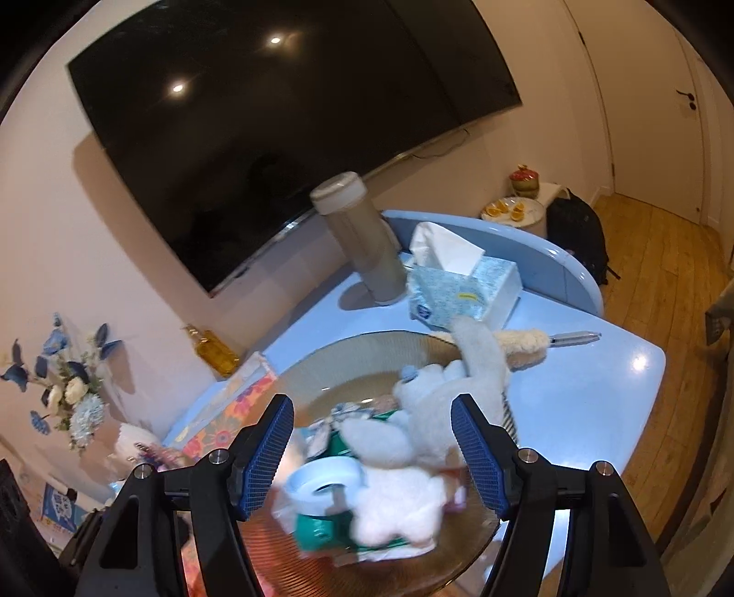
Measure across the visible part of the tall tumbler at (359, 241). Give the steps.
Physical size ~ 7.0 cm
Edges: (344, 250), (386, 227)
Size in pixels = sqrt((386 - 344)**2 + (250 - 227)**2) = 48 px
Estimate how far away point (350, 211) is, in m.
0.347
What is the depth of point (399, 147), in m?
0.459
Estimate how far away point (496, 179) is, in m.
0.797
